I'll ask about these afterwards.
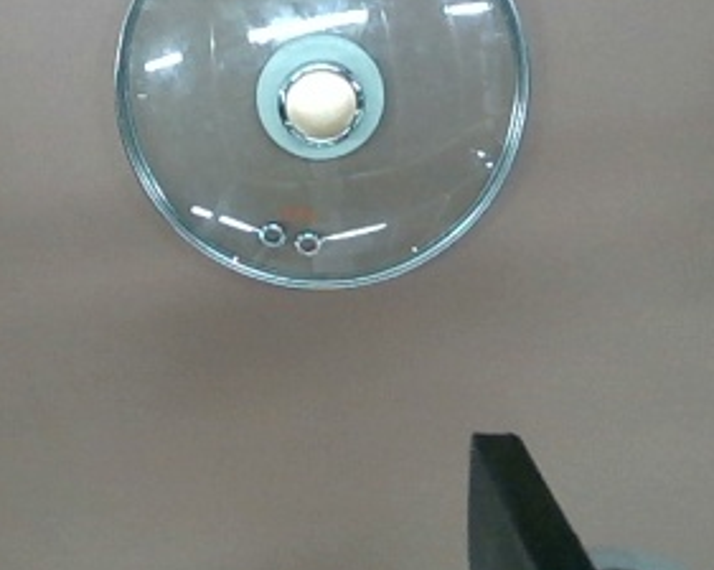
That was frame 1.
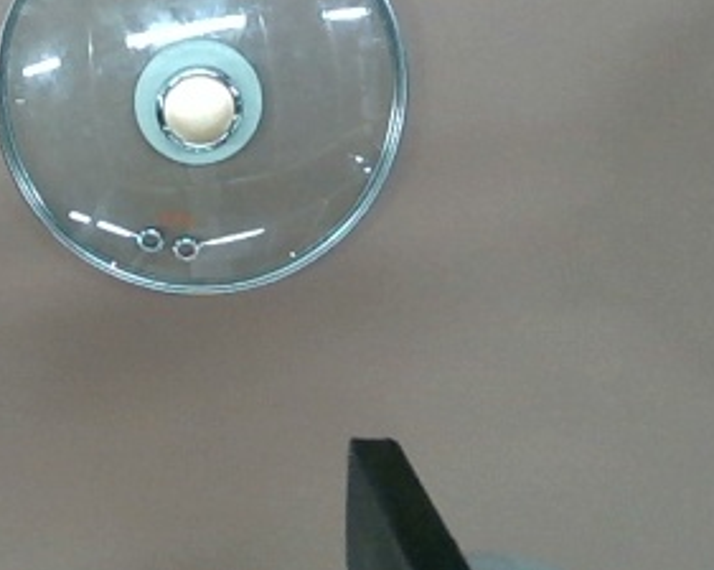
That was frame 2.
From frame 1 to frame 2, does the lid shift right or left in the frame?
left

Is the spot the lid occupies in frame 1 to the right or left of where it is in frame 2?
right

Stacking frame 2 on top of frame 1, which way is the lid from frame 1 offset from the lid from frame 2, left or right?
right

